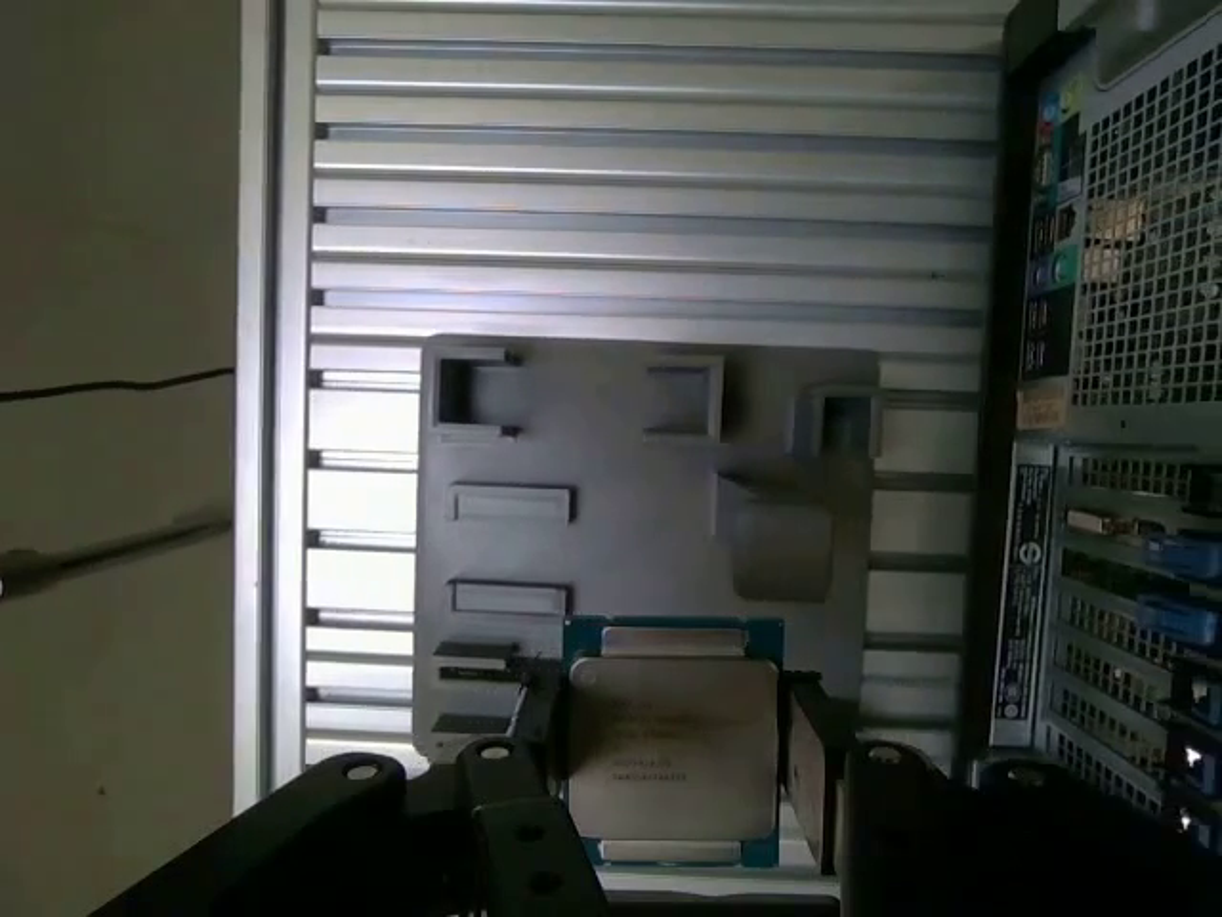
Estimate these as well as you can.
> To grasp the chip, what opening width is needed?
43 mm
> Give me the depth of the chip.
154 mm
